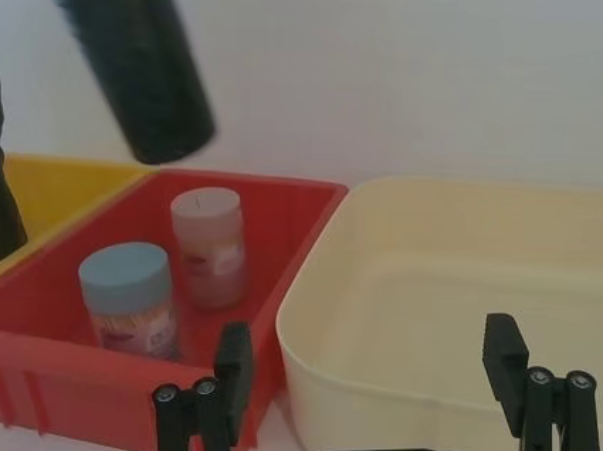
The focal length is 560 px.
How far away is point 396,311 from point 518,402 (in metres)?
0.28

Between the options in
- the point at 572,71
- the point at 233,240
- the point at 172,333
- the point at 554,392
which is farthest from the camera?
the point at 572,71

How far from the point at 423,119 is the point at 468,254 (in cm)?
12.8

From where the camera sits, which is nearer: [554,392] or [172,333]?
[554,392]

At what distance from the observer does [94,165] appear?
1.707 feet

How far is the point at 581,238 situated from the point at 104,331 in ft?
1.17

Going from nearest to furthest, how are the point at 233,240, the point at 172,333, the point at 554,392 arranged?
the point at 554,392
the point at 172,333
the point at 233,240

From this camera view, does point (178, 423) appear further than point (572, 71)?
No

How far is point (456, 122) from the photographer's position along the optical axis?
1.607 ft

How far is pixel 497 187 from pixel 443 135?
81 millimetres

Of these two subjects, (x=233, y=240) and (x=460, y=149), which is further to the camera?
(x=460, y=149)

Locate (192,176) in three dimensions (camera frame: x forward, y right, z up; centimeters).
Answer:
(49.1, -9.4, 4.2)

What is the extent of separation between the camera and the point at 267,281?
45.7 cm

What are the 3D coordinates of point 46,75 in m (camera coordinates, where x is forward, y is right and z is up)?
(0.589, -0.263, 0.155)

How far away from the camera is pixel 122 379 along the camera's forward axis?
0.27 meters

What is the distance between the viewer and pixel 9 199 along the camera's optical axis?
473 millimetres

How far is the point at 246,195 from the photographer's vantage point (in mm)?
480

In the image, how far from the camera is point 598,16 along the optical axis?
422 mm

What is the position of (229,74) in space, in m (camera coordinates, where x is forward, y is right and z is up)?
(0.530, -0.068, 0.143)

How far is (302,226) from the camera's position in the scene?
1.556ft

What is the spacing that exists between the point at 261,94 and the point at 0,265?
0.27 meters

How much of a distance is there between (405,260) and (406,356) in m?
0.11

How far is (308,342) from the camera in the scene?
1.165 ft
